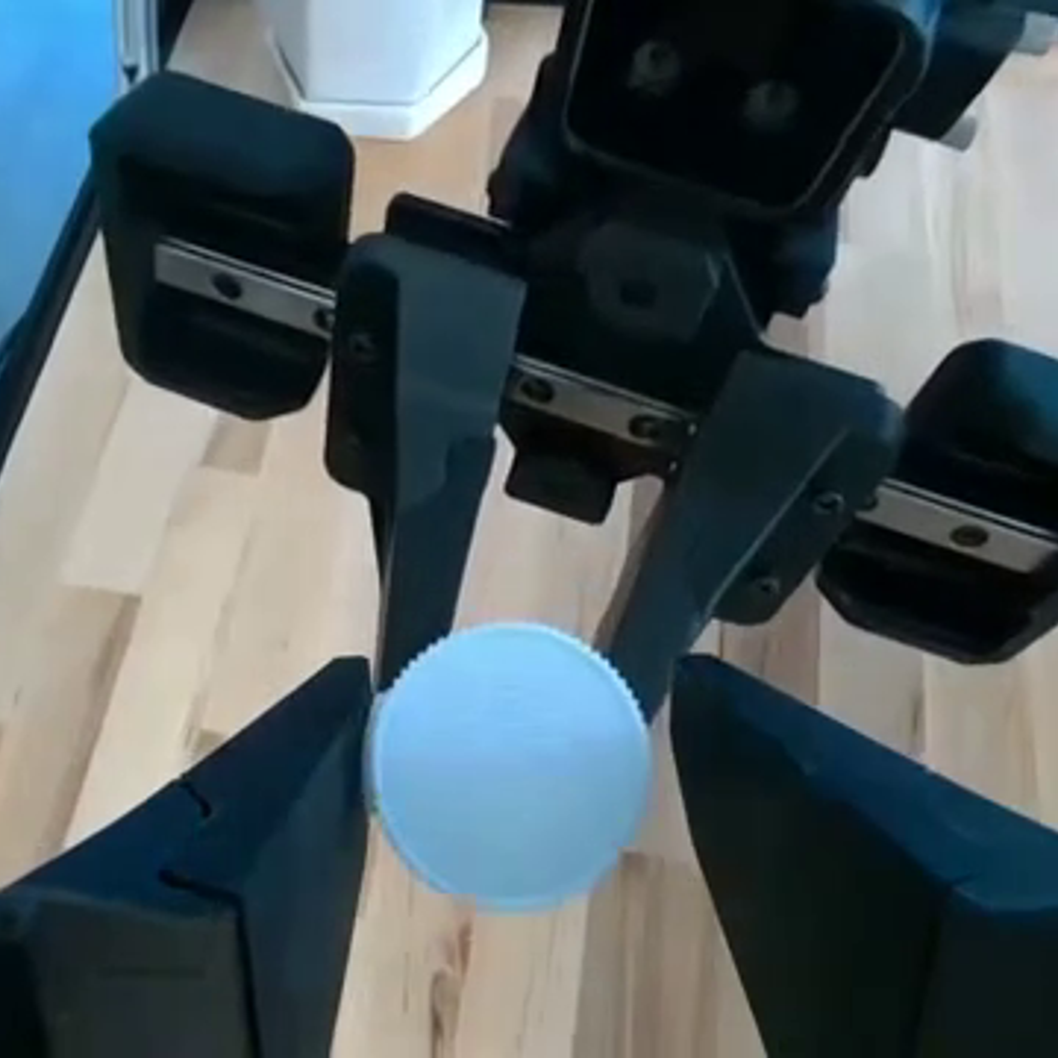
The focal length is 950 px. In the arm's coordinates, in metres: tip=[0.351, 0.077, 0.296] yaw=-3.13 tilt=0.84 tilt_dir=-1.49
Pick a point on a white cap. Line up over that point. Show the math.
White cap: pixel (506, 759)
Spot straight below the gripper: (541, 693)
Gap right in the picture ≈ -0.004 m
Gap up in the picture ≈ -0.011 m
Picture right, in the arm's axes = (cos(yaw), sin(yaw)) = (cos(-3.13), sin(-3.13)) = (-1.000, -0.012)
Picture up, in the arm's axes = (-sin(yaw), cos(yaw)) = (0.012, -1.000)
Move = gap right · picture right + gap up · picture up = -0.004 · (-1.000, -0.012) + (-0.011) · (0.012, -1.000) = (0.004, 0.011) m
Target = tip + move = (0.351, 0.077) + (0.004, 0.011) = (0.355, 0.088) m
Distance to move = √(0.004² + 0.011²) = 0.012 m
Lined up before moving (within 0.02 m)? 0.012 < 0.02, so yes
